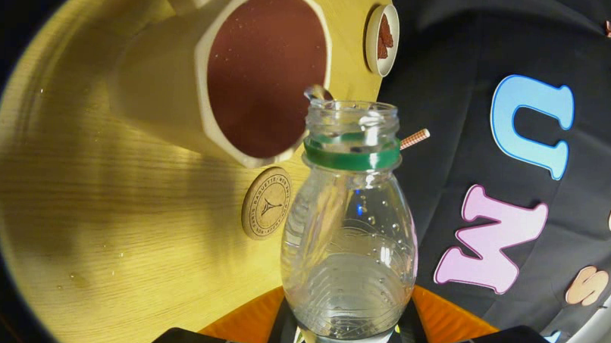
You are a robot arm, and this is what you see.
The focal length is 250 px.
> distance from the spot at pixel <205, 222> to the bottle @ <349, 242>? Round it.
15 centimeters.
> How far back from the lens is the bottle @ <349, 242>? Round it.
9 centimeters.
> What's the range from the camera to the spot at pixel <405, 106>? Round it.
62 centimeters.
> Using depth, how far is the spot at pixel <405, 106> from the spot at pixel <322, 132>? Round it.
63 centimeters.
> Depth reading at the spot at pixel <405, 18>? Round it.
63 centimeters.
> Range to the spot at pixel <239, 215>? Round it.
23 centimeters.
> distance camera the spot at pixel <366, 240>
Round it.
8 centimeters.
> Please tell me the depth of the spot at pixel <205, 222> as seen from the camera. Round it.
20 centimeters.
